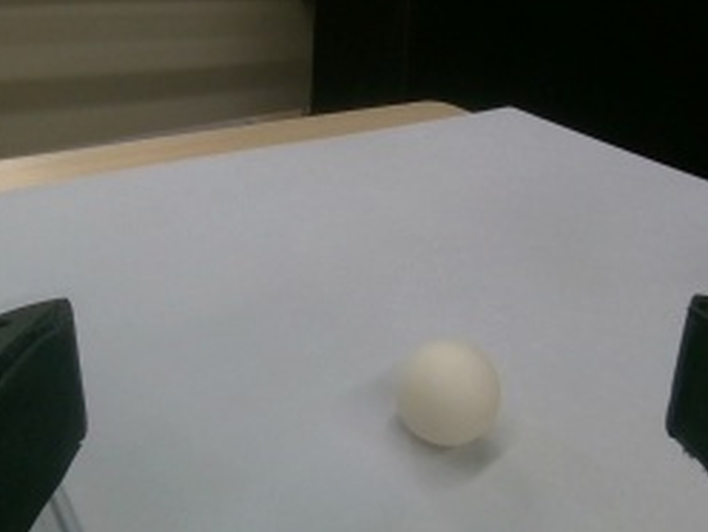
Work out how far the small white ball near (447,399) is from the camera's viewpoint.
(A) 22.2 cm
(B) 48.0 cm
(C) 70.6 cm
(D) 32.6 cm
(A) 22.2 cm
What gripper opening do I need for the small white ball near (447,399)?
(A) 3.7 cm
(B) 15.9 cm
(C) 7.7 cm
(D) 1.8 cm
(A) 3.7 cm
